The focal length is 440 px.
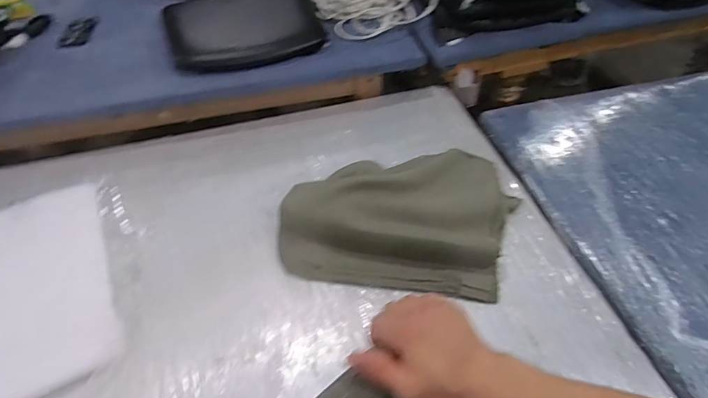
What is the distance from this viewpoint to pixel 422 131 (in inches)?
45.86

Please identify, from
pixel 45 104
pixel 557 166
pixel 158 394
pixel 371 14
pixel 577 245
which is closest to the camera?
pixel 158 394

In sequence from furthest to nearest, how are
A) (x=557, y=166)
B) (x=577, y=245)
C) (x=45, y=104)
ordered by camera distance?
(x=45, y=104)
(x=557, y=166)
(x=577, y=245)

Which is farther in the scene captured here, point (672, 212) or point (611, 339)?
point (672, 212)

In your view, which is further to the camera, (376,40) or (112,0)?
(112,0)

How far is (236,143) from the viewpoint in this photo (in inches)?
47.21

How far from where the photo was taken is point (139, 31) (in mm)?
1382

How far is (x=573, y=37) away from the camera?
55.70 inches

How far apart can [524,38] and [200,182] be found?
1.08 meters

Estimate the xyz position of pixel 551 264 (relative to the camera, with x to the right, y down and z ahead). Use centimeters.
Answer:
(42.4, 14.0, 93.3)

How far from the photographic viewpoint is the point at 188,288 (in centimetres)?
94.0

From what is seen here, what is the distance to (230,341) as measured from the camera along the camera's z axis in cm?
86.0

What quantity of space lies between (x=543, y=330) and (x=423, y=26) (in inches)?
38.11

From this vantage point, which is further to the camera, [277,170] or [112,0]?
[112,0]

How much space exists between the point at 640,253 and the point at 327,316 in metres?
0.68

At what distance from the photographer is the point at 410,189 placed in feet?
3.08

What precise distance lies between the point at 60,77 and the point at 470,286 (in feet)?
4.13

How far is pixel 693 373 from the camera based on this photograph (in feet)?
2.50

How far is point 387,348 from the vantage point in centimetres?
42.5

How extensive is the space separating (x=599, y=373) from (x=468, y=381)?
528 mm

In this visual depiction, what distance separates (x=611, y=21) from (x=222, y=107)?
1.27 m

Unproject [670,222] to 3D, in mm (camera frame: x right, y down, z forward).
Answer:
(719, 53, 977)

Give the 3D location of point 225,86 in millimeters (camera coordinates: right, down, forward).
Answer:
(-387, -339, 1315)
